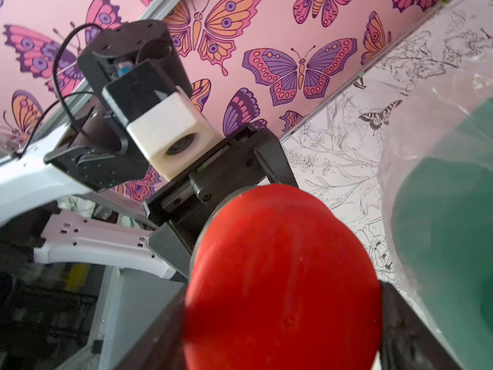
[request] How far the fingers are from the red lid?
[reply] 16 mm.
